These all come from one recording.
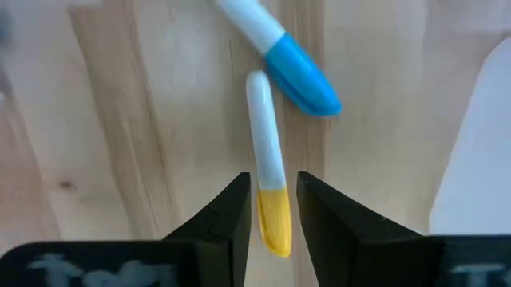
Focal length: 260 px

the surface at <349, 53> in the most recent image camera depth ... 11.1 cm
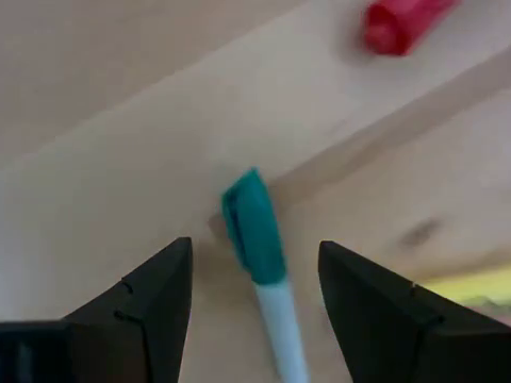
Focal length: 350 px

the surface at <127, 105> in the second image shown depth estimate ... 9.6 cm
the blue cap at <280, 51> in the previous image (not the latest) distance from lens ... 10.1 cm
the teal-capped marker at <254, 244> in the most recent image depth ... 10.6 cm
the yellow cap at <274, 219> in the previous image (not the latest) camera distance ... 11.6 cm
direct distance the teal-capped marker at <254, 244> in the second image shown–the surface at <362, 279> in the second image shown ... 3.6 cm
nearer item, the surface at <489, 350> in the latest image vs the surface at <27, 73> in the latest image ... The surface at <489, 350> in the latest image
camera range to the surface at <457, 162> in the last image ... 13.1 cm
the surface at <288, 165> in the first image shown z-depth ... 12.3 cm
